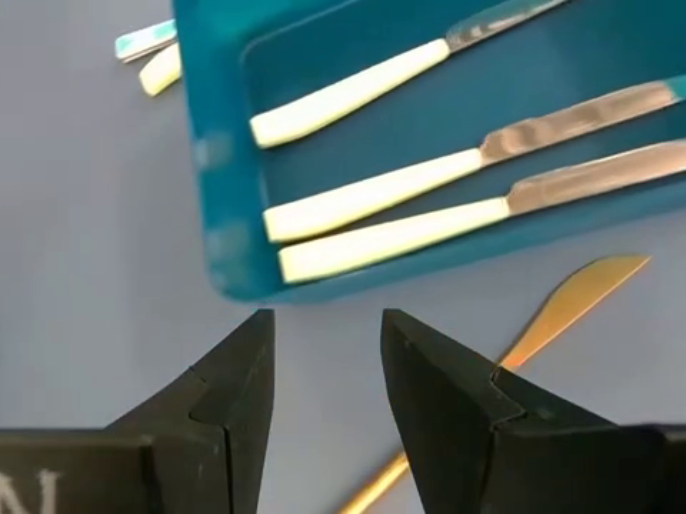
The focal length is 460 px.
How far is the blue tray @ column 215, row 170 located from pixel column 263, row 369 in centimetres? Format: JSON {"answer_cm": 15.5}
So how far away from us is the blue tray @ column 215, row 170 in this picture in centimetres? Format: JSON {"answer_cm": 21.4}
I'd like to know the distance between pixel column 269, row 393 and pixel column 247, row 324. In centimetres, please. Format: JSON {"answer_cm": 1.4}
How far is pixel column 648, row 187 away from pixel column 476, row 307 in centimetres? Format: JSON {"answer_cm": 9.0}
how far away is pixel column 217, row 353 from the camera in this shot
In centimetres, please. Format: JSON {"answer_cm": 7.9}
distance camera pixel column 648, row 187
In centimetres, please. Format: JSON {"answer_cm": 21.8}
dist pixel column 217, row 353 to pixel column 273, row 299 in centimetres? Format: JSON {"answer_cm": 11.7}
